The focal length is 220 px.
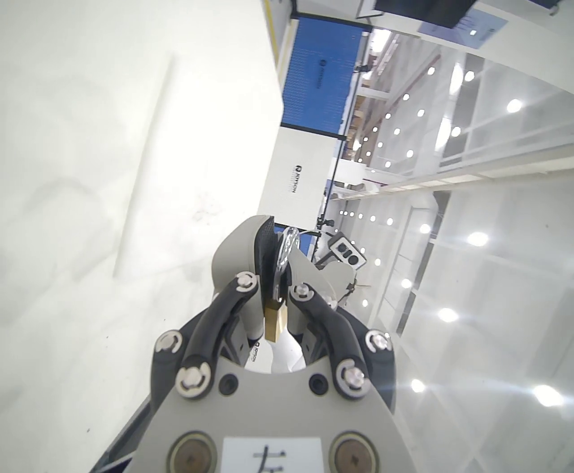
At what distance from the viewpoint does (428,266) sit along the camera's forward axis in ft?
21.81

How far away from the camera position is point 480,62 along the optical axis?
486.4cm

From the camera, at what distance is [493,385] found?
4465 millimetres

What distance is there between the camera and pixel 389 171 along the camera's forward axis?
8024 millimetres

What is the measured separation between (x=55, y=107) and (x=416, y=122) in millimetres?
9153

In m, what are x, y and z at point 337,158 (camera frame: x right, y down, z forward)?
(0.857, -1.164, 3.156)

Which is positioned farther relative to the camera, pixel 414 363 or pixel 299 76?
pixel 414 363

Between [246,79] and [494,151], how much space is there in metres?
7.33

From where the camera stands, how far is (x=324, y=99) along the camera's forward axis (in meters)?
3.01

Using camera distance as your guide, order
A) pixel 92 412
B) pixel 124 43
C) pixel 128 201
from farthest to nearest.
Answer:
1. pixel 92 412
2. pixel 128 201
3. pixel 124 43

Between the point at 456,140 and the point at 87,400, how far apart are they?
27.364ft

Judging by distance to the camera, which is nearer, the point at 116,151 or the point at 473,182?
the point at 116,151

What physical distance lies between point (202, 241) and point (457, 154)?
26.044ft

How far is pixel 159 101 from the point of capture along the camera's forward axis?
170 millimetres

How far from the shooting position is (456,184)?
6412 millimetres

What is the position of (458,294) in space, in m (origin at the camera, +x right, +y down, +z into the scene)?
(4.975, 1.581, 5.701)

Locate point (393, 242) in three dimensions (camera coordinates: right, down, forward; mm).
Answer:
(4101, 184, 7646)

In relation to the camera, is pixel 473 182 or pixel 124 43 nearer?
pixel 124 43

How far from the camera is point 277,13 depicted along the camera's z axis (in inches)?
91.04

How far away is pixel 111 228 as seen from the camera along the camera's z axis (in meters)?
0.16

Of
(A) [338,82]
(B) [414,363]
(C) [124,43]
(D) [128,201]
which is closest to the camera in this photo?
(C) [124,43]

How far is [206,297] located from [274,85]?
0.51 metres

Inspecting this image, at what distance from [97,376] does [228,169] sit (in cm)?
31.2
